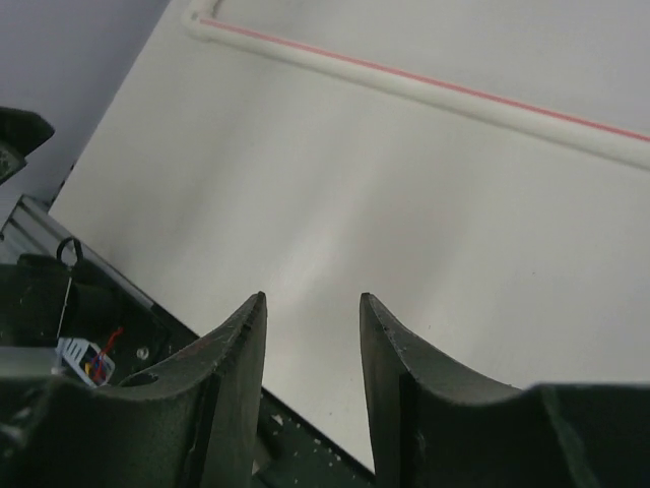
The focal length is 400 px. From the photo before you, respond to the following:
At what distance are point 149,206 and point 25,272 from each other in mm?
170

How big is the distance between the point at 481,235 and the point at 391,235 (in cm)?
8.1

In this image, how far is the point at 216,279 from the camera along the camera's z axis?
44.6 centimetres

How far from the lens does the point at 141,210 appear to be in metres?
0.521

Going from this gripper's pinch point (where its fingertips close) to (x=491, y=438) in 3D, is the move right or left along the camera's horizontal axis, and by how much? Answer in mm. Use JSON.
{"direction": "right", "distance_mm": 22}

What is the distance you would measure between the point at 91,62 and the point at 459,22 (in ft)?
1.847

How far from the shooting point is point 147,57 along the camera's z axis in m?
0.599

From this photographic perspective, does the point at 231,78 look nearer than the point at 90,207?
Yes

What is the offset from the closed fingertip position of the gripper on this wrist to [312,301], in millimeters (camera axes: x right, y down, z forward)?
(-9, 33, 245)

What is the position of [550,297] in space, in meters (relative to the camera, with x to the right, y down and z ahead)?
(0.180, 0.040, 0.314)

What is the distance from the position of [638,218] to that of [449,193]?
145 millimetres

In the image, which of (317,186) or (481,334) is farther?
(317,186)

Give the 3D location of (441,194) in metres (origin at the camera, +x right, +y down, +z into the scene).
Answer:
(0.108, -0.049, 0.369)

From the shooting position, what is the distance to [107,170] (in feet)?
1.874

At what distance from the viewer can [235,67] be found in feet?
1.698

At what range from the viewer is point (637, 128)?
0.320 metres

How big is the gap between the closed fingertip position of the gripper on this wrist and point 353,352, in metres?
0.231

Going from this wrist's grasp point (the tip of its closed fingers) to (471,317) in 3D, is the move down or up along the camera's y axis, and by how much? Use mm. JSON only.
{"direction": "down", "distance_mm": 39}

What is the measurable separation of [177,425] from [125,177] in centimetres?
57.7

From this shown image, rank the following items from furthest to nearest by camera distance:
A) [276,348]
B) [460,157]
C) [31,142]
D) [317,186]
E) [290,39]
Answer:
[290,39] > [317,186] > [276,348] > [460,157] > [31,142]

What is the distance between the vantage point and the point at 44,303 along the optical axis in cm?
38.2

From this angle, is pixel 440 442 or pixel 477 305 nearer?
pixel 440 442

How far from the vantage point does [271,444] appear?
371 mm

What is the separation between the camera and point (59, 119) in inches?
24.75

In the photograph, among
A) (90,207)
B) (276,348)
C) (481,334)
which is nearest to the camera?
(481,334)

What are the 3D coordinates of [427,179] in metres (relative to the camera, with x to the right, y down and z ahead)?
(0.097, -0.065, 0.378)

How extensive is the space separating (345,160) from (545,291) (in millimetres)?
225
